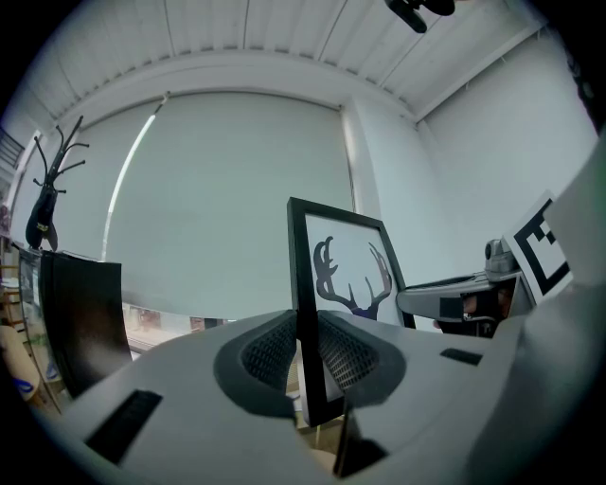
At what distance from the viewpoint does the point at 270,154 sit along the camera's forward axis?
891mm

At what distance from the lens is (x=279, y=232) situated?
0.814 meters

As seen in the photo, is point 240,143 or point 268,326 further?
point 240,143

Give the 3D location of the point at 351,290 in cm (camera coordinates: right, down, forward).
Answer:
(4.7, 5.0, 13.0)

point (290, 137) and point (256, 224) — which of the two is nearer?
point (256, 224)

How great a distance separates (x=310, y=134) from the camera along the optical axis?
103.1 cm

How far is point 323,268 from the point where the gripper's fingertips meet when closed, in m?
0.034

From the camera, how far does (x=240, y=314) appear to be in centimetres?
66.7

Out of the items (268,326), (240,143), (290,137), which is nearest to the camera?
(268,326)

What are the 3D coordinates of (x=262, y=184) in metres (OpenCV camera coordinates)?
(-0.257, -0.344, 0.839)

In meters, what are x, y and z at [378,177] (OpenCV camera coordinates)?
(0.499, -0.414, 0.850)

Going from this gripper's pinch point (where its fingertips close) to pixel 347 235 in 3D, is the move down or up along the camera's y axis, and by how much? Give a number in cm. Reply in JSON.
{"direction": "up", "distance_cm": 5.8}

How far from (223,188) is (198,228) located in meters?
0.282

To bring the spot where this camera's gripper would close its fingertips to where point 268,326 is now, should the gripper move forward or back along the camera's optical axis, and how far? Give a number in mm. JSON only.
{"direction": "back", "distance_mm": 33}

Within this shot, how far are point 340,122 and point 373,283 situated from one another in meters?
1.639

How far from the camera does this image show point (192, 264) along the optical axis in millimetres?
641

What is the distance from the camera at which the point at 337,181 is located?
3.321 feet

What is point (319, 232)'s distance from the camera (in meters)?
0.142

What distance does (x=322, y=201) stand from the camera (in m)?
0.939

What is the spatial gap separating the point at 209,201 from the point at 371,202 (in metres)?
1.017

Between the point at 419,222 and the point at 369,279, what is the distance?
1044mm

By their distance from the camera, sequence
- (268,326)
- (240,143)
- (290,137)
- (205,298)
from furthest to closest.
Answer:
1. (290,137)
2. (240,143)
3. (205,298)
4. (268,326)

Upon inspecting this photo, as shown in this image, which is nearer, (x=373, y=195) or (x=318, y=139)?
(x=373, y=195)

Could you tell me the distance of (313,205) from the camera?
0.151 m

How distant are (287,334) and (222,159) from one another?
105.3 centimetres

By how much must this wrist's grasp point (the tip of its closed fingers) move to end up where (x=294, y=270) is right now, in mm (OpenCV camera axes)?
(-16, -27, 10)

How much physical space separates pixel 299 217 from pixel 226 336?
113 mm
